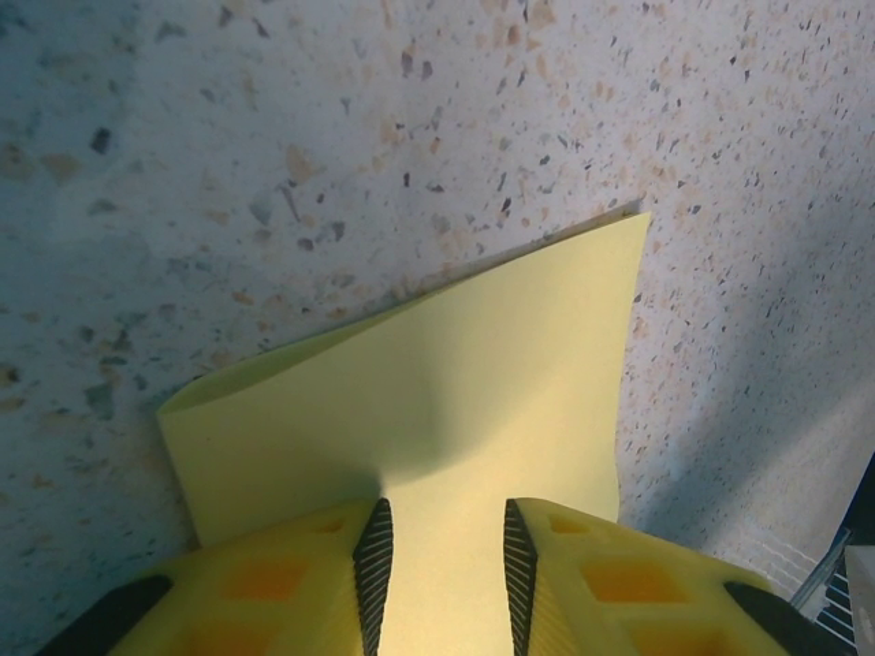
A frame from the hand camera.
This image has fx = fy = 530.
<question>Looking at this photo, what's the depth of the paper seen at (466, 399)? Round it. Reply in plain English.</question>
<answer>From where the picture was taken, the paper is about 4 inches away.</answer>
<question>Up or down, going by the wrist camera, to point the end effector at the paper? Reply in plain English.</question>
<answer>To point right at the paper, the image-frame shift for the gripper is up.</answer>
